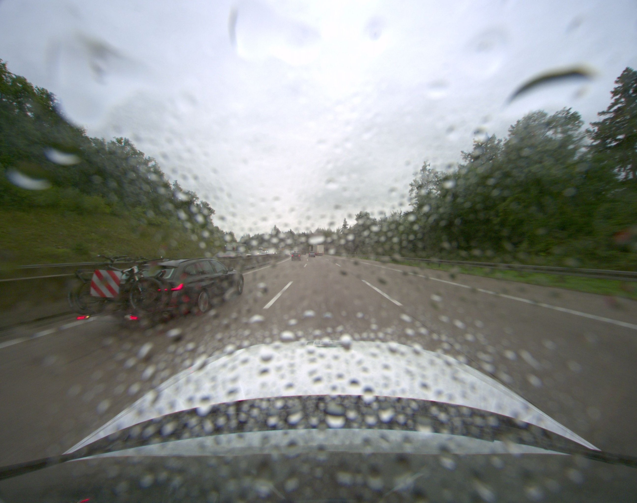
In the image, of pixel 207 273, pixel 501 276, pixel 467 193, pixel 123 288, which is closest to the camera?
pixel 123 288

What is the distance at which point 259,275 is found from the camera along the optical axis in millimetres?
16248

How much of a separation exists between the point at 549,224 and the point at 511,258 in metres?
3.02

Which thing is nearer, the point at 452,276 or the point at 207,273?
the point at 207,273

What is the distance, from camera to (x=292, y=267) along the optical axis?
24170mm

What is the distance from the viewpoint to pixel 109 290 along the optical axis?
11.3 feet

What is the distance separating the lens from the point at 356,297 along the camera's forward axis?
7.89 meters

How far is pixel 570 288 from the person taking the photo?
8.77 metres

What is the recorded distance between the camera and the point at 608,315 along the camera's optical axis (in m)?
5.29

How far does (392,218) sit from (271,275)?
41422 millimetres

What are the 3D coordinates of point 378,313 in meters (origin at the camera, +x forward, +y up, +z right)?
(5.85, -1.53, 1.35)

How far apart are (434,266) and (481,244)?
5.35 m

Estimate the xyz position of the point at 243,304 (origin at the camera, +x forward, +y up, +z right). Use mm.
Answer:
(7070, -1592, -2370)

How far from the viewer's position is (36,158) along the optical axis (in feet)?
9.84

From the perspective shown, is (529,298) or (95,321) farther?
(529,298)

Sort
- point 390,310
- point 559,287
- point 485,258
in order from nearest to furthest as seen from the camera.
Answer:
point 390,310 → point 559,287 → point 485,258

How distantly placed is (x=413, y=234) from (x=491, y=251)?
52.1 ft

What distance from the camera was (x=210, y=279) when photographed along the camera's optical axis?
6540 millimetres

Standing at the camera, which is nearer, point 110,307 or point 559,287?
point 110,307

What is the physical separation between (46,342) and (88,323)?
0.42 m

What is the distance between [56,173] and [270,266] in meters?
23.9

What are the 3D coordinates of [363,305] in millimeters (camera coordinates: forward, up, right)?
(6653, -1538, 1129)

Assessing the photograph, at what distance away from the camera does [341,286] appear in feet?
33.9
